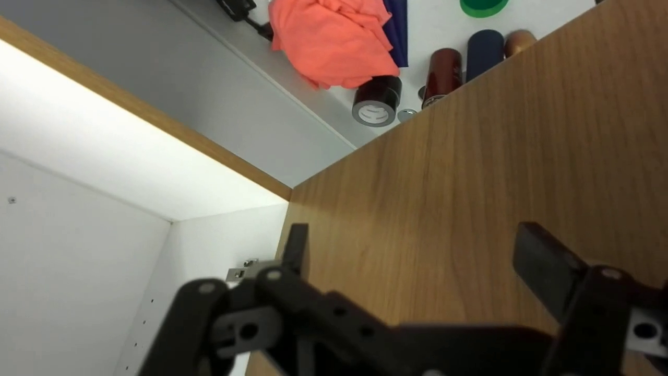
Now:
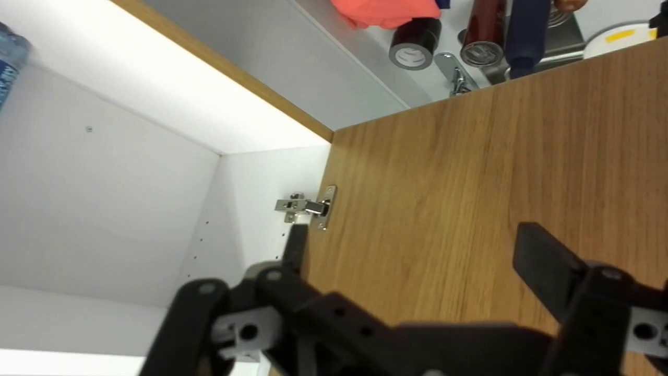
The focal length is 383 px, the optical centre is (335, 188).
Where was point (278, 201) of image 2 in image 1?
[230, 271]
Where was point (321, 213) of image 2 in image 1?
hidden
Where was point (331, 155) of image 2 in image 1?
[288, 214]
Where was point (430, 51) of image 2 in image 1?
[392, 108]
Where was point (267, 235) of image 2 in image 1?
hidden
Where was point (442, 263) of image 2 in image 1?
hidden
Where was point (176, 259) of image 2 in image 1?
[115, 348]
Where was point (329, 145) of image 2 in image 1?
[286, 203]
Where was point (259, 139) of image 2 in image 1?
[209, 201]
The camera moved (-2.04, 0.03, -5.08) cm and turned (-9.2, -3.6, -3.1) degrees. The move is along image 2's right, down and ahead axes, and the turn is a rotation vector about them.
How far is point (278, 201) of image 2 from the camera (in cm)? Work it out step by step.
In image 1: (230, 271)
Lens distortion: small
Without the rotation = (230, 271) rotated by (9.2, 3.6, 3.1) degrees = (255, 203)
Disparity in x = 255 - 278 = -23 px
Pixels from centre = 255 - 335 = -80 px
Depth = (focal length × move right - pixels from centre × move ahead) / disparity = (383 × (-2.04) - (-80) × (-5.08)) / (-23) = (-781.32 - 406.4) / (-23) = -1187.72 / (-23) = 51.6 cm
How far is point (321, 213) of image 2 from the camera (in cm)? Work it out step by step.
In image 1: hidden, so can't triangulate
Depth ≈ 46.3 cm
